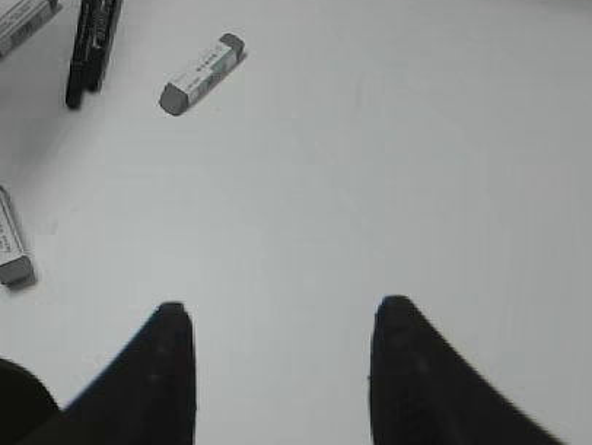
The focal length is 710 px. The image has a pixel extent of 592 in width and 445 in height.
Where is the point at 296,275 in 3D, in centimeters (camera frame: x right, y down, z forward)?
(0.0, 2.6, 36.1)

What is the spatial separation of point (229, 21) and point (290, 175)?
0.400 ft

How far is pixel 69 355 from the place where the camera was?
13.27 inches

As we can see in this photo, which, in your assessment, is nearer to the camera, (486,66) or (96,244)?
(96,244)

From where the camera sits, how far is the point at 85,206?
1.232 feet

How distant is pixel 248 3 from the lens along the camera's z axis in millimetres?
456

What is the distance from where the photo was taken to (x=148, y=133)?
40.0 centimetres

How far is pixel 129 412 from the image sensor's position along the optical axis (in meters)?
0.084

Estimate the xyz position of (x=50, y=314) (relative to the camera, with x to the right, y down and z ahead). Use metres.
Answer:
(-0.118, 0.044, 0.347)

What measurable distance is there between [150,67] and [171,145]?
59 millimetres

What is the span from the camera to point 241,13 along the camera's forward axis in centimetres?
45.1

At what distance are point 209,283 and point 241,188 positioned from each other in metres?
0.058

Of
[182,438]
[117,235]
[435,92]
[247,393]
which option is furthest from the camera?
[435,92]

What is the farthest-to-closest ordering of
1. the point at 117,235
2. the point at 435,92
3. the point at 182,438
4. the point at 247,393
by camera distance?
1. the point at 435,92
2. the point at 117,235
3. the point at 247,393
4. the point at 182,438

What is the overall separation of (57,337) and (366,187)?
17.5 centimetres

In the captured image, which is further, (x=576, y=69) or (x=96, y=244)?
(x=576, y=69)

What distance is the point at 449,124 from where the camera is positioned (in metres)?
0.413

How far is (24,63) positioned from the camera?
422 mm

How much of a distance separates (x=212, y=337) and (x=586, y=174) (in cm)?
22.5

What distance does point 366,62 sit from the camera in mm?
435

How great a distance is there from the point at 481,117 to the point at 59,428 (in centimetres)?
37.3

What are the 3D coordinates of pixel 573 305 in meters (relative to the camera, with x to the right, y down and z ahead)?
(0.138, 0.041, 0.359)

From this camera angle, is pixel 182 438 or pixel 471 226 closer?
pixel 182 438
